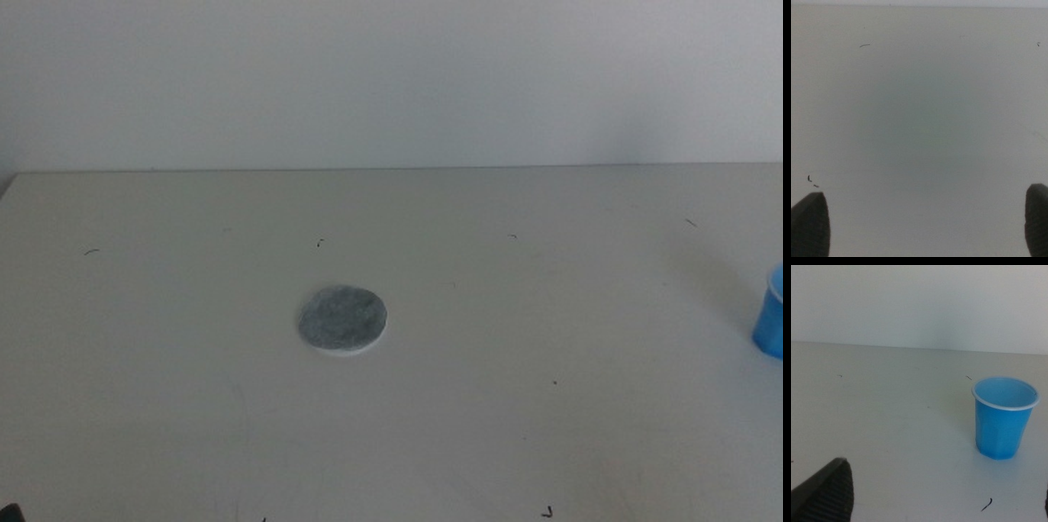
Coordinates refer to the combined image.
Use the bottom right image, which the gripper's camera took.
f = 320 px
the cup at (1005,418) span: 92 mm
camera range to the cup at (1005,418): 326 mm
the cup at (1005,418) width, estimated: 56 mm
